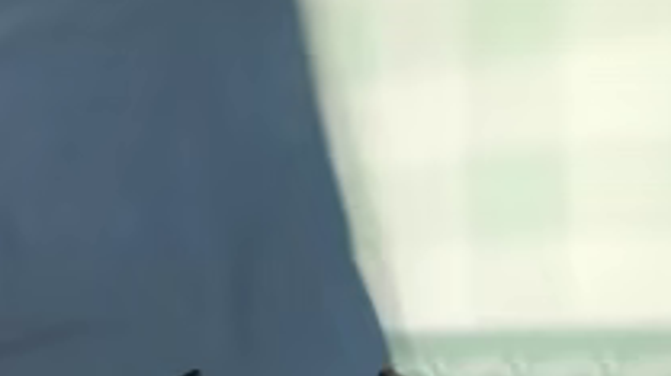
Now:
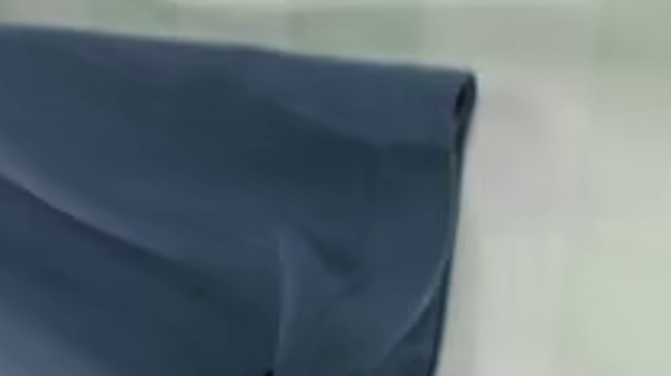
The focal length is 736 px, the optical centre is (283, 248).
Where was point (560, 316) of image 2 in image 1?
[506, 210]
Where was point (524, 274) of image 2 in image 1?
[480, 189]
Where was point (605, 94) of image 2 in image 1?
[504, 71]
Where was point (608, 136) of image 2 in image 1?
[511, 93]
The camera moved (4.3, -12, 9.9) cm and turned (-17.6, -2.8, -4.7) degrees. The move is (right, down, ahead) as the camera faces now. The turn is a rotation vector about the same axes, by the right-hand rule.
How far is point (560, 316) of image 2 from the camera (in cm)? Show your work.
In image 1: (506, 210)
Lens distortion: small
Corrected for the turn = (506, 210) rotated by (17.6, 2.8, 4.7) degrees = (574, -8)
Parallax in y = -8 - 316 = -324 px
Pixels from centre = -8 - 248 = -256 px
Depth = (focal length · move down - pixels from centre · move ahead) / parallax = (736 · (-12) - (-256) · 9.9) / (-324) = (-8832 - (-2534.4)) / (-324) = -6297.6 / (-324) = 19.4 cm
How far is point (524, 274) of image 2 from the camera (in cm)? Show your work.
In image 1: (480, 189)
Lens distortion: small
Corrected for the turn = (480, 189) rotated by (17.6, 2.8, 4.7) degrees = (550, -35)
Parallax in y = -35 - 274 = -309 px
Pixels from centre = -35 - 248 = -283 px
Depth = (focal length · move down - pixels from centre · move ahead) / parallax = (736 · (-12) - (-283) · 9.9) / (-309) = (-8832 - (-2801.7)) / (-309) = -6030.3 / (-309) = 19.5 cm
